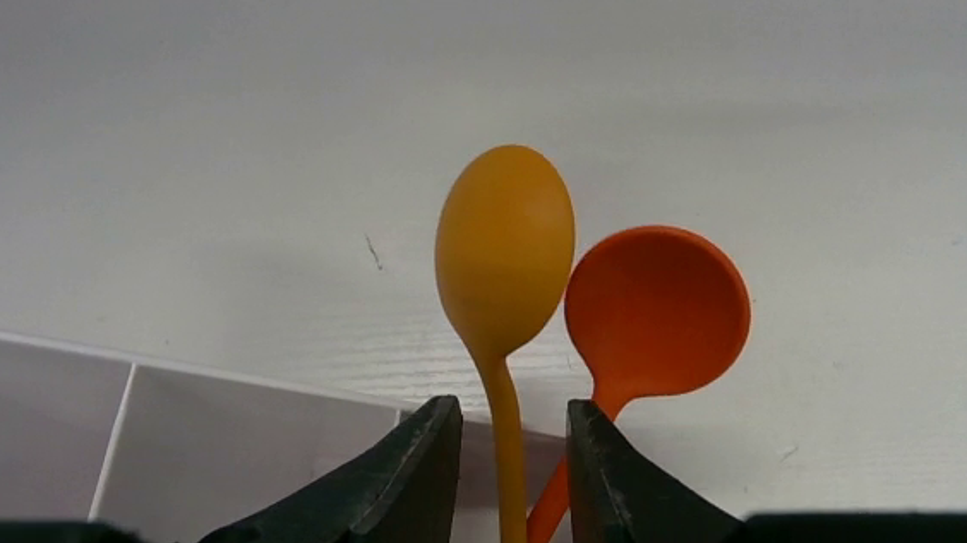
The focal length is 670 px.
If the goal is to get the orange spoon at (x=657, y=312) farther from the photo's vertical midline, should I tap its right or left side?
left

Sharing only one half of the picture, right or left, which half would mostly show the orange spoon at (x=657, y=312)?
right

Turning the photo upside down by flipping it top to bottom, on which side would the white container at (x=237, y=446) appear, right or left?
left

